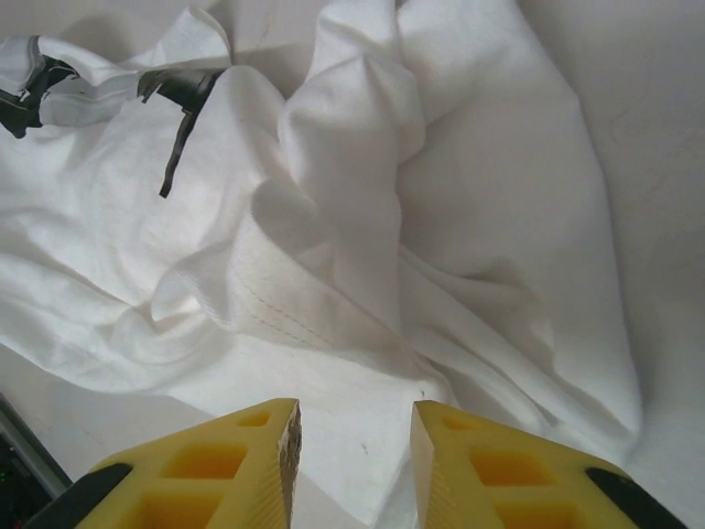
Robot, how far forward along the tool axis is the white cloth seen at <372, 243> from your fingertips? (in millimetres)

52 millimetres.

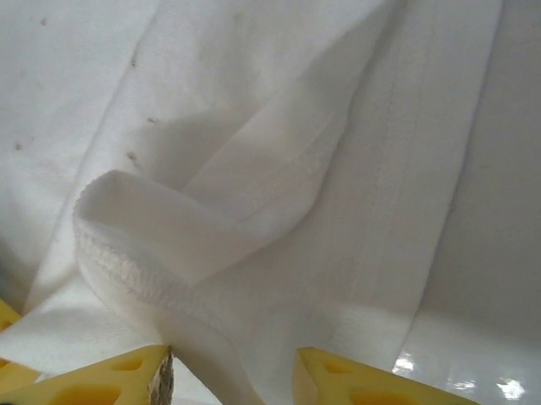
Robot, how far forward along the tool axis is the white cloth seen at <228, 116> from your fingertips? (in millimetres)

47 millimetres.

